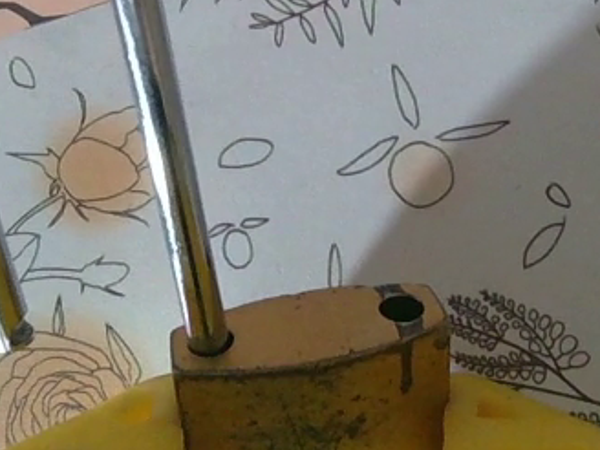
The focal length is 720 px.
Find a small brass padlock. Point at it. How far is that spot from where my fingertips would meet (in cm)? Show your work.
Where the fingertips would meet: at (312, 418), depth ≈ 9.3 cm
Small brass padlock: at (311, 421), depth ≈ 7.5 cm
Ahead = object depth - fingertip depth = 7.5 - 9.3 = -1.8 cm
Right of the fingertips ≈ 0.0 cm
Down from the fingertips ≈ -0.7 cm
Straight-line distance = √(ahead² + right² + down²) = √((-1.8)² + 0.0² + (-0.7)²) = 1.9 cm
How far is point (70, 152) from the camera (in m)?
0.111
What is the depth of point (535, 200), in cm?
9.8
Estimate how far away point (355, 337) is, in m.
0.078
